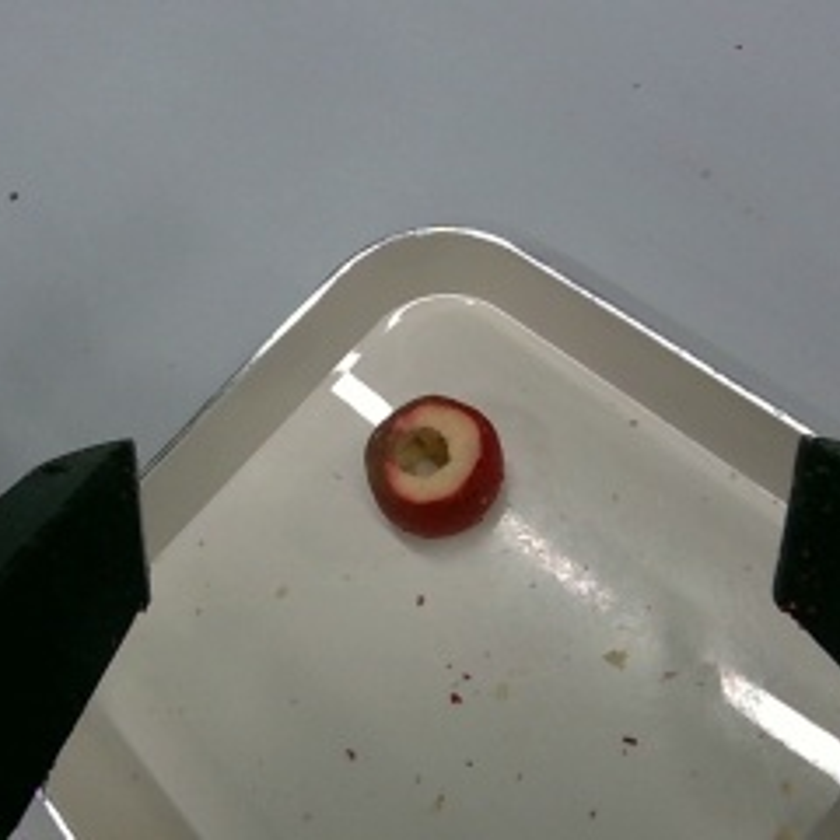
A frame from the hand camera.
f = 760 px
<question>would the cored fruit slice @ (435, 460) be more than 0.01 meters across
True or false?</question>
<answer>true</answer>
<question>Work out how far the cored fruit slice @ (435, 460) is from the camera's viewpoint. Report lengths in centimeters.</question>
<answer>About 15.8 centimeters.</answer>
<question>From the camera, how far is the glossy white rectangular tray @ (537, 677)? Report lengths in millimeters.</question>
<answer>About 151 millimeters from the camera.</answer>
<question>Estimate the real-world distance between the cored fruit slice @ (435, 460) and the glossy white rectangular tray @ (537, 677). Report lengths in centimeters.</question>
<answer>Roughly 4.8 centimeters in a straight line.</answer>
